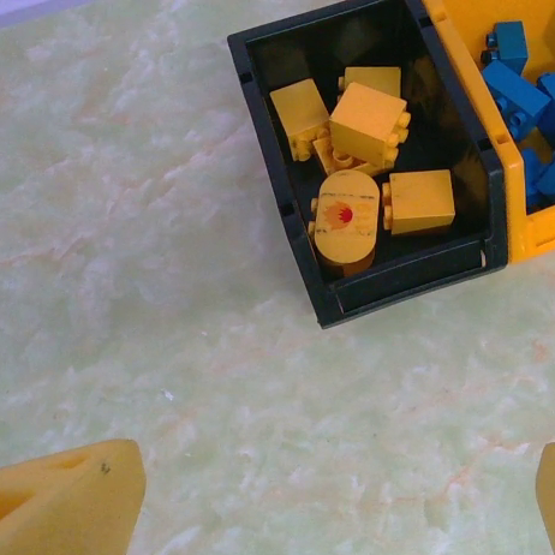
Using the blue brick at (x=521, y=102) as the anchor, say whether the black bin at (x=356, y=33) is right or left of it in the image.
Left
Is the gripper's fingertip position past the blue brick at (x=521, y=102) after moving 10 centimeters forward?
No
